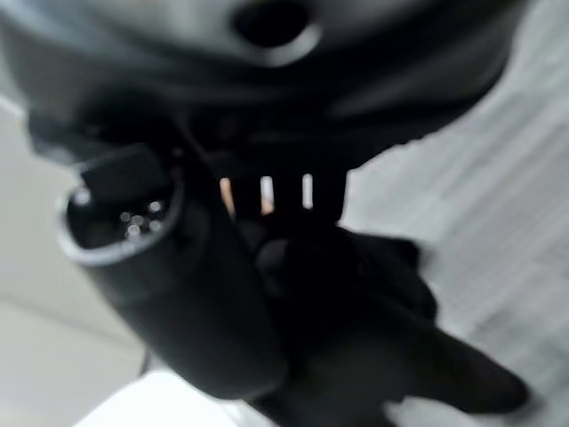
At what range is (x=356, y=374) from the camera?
0.12 m

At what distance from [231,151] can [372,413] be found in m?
0.13

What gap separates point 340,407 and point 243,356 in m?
0.06

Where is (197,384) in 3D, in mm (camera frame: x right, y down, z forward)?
(-32, 60, 99)

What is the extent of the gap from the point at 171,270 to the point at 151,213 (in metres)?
0.02

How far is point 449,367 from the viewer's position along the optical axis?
0.13 m

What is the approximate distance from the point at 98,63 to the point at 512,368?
0.78 meters

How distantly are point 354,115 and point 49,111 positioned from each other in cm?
6.8

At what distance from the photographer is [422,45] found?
0.166 feet

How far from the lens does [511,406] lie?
4.89 inches

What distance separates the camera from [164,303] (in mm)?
80

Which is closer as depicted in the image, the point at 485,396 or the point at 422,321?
the point at 485,396

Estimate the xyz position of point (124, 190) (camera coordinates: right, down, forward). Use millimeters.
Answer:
(-41, -8, 69)

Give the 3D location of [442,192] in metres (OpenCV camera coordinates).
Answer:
(0.544, -0.103, 0.922)

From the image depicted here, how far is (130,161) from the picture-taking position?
0.06m

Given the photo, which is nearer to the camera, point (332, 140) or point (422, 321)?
point (332, 140)

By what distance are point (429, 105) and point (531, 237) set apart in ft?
2.60

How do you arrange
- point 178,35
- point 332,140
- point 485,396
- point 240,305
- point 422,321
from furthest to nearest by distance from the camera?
1. point 422,321
2. point 485,396
3. point 240,305
4. point 332,140
5. point 178,35

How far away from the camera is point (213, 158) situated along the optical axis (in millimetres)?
74

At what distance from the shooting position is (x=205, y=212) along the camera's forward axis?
3.10 inches

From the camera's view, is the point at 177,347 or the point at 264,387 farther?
the point at 264,387

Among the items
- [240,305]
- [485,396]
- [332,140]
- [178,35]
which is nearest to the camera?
[178,35]

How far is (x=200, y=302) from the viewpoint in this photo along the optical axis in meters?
0.08
